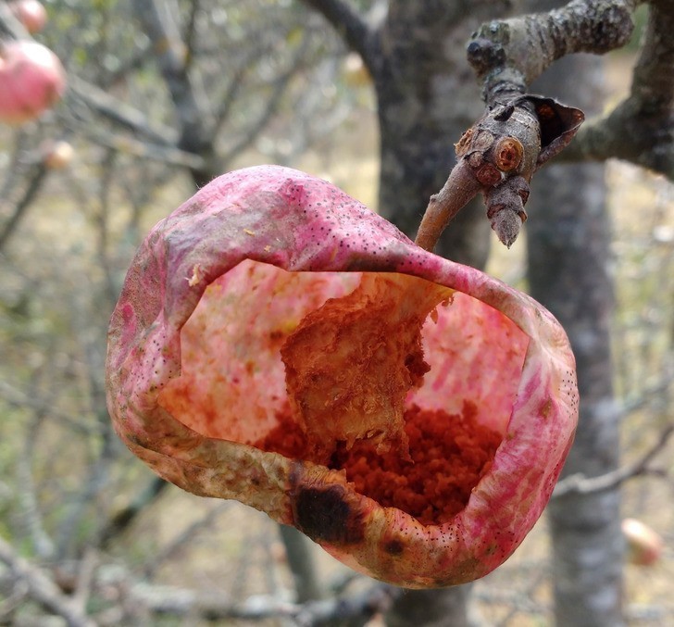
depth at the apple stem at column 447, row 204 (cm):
14.2
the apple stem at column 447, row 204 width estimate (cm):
0.4
